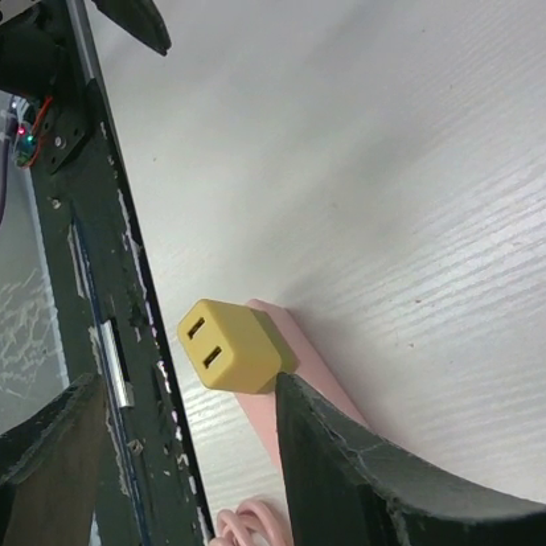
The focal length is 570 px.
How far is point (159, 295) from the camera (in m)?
0.41
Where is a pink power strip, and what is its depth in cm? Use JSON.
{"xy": [257, 403], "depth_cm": 29.1}
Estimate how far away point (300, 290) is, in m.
0.32
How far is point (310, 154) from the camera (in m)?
0.32
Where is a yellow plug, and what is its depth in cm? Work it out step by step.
Location: (237, 351)
Edge pixels: (203, 300), (264, 393)
Apparent size = sqrt((264 - 203)^2 + (393 - 300)^2) = 111 px
Real size ≈ 5.4 cm
Distance from the camera = focal length * real size / apparent size = 570 * 5.4 / 111 = 27.7 cm
